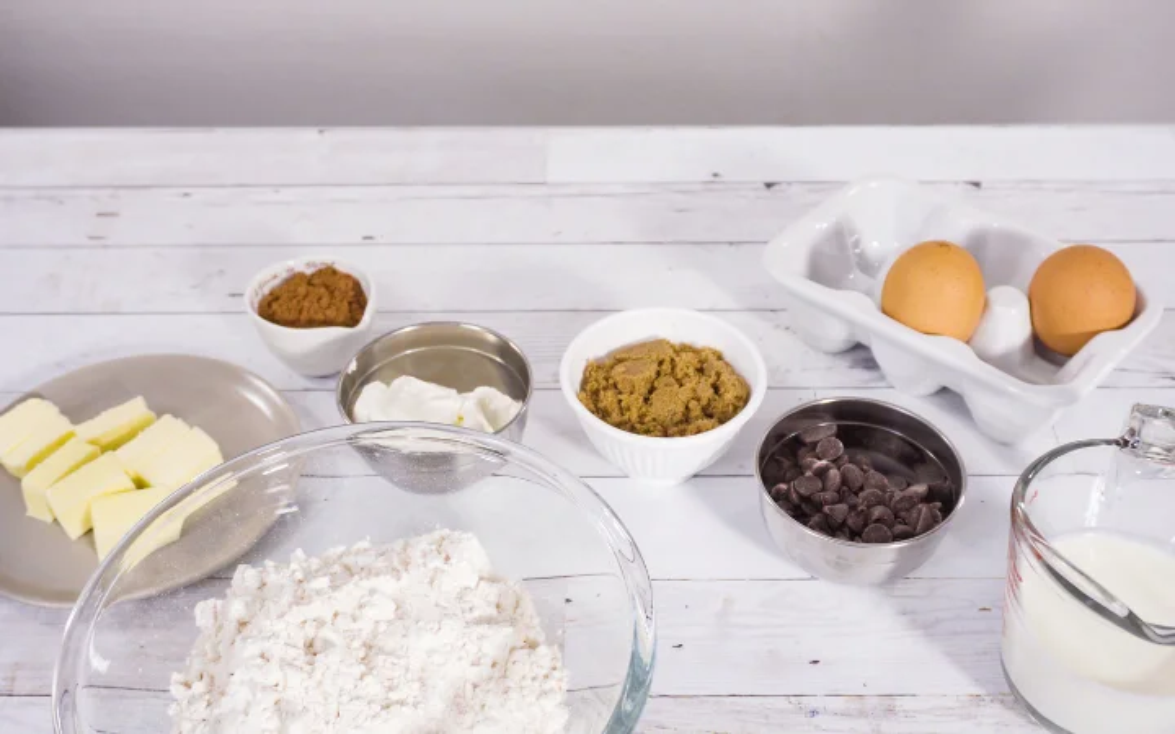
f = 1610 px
Input: Q: distance between the small white ramekin at (x=648, y=447) and the spot at pixel (x=988, y=343) (millimetres)? Digits only.
Output: 156
Input: Does the small metal bowl at (x=842, y=550) fall at a range of less than 400 millimetres from the camera?
Output: No
Input: Is the small white ramekin at (x=648, y=447) or the spot at pixel (x=421, y=155) the nearer one?
Output: small white ramekin at (x=648, y=447)
